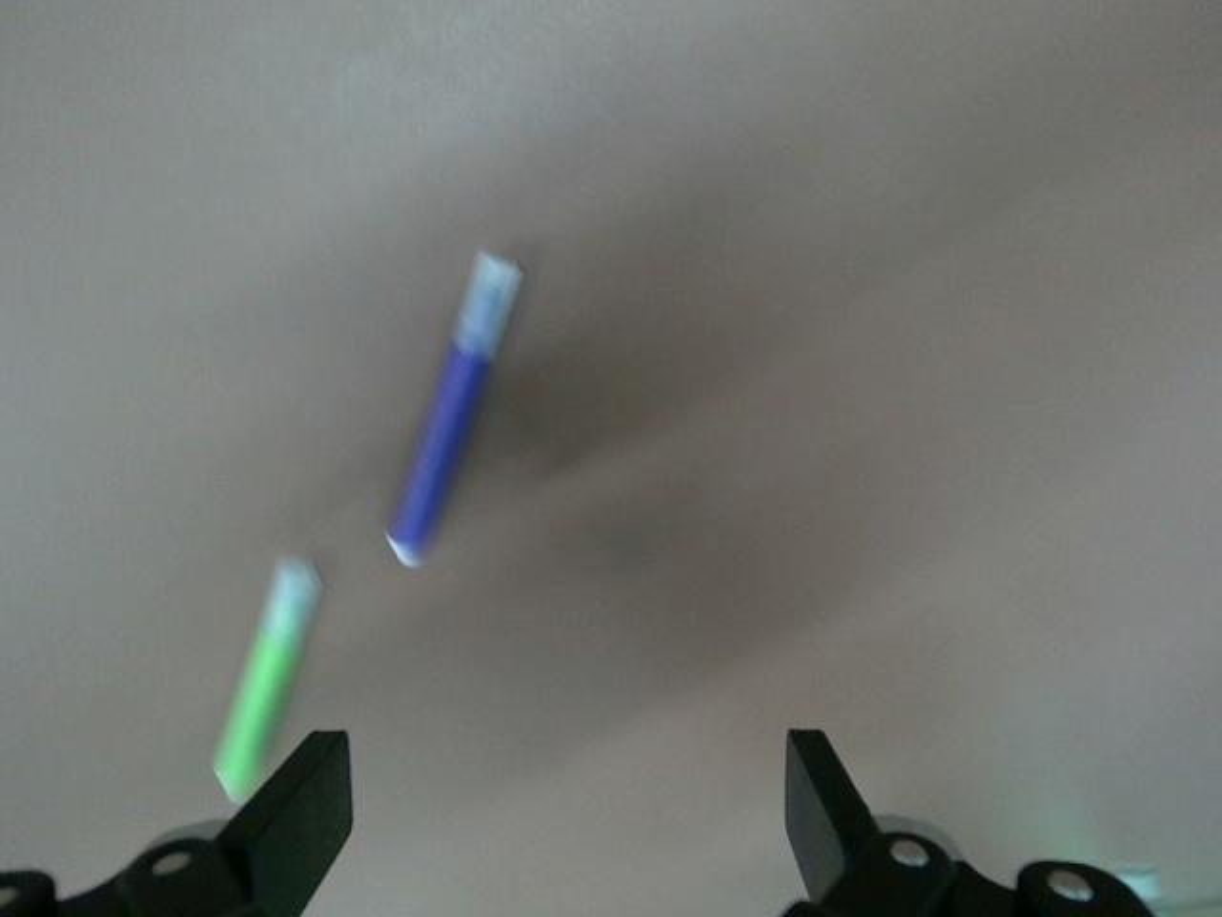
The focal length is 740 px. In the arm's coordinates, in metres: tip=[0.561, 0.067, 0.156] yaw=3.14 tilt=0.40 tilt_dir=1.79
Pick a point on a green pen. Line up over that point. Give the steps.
Green pen: pixel (277, 648)
Going straight down, the gripper lands at: (552, 435)
Error right in the picture ≈ -0.130 m
Error up in the picture ≈ -0.092 m
Picture right, in the arm's axes = (cos(yaw), sin(yaw)) = (cos(3.14), sin(3.14)) = (-1.000, 0.002)
Picture up, in the arm's axes = (-sin(yaw), cos(yaw)) = (-0.002, -1.000)
Move = error right × picture right + error up × picture up = -0.130 × (-1.000, 0.002) + (-0.092) × (-0.002, -1.000) = (0.130, 0.092) m
New position = tip + move = (0.561, 0.067) + (0.130, 0.092) = (0.691, 0.159) m
Length of the move = √(0.130² + 0.092²) = 0.159 m
Lined up already (within 0.02 m)? 0.159 ≥ 0.02, so no
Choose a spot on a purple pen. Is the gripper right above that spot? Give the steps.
Purple pen: pixel (493, 281)
Going straight down, the gripper lands at: (552, 435)
Error right in the picture ≈ -0.018 m
Error up in the picture ≈ 0.065 m
Picture right, in the arm's axes = (cos(yaw), sin(yaw)) = (cos(3.14), sin(3.14)) = (-1.000, 0.002)
Picture up, in the arm's axes = (-sin(yaw), cos(yaw)) = (-0.002, -1.000)
Move = error right × picture right + error up × picture up = -0.018 × (-1.000, 0.002) + 0.065 × (-0.002, -1.000) = (0.018, -0.065) m
New position = tip + move = (0.561, 0.067) + (0.018, -0.065) = (0.579, 0.002) m
Length of the move = √(0.018² + (-0.065)²) = 0.067 m
Lined up (within 0.02 m)? 0.067 ≥ 0.02, so no
